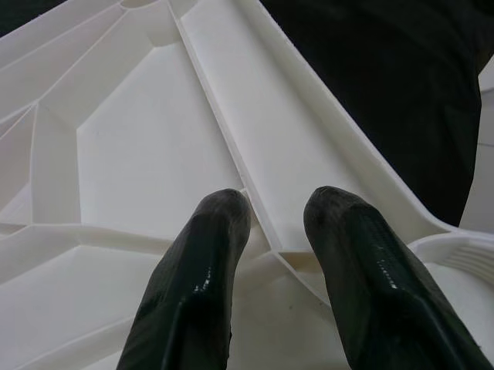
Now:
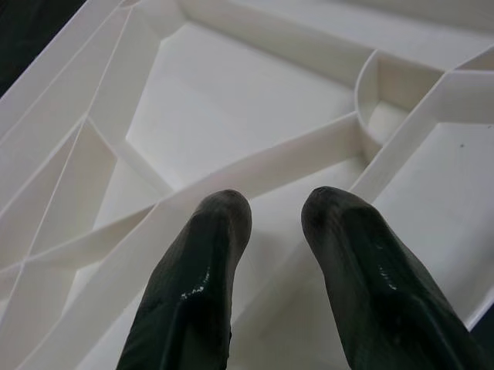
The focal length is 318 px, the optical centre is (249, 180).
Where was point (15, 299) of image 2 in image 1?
out of view
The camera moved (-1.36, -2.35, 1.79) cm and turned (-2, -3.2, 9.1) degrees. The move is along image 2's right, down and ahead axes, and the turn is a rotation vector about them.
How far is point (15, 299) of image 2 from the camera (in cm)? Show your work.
Match in image 1: out of view, so can't triangulate
Estimated depth ≈ 15.0 cm
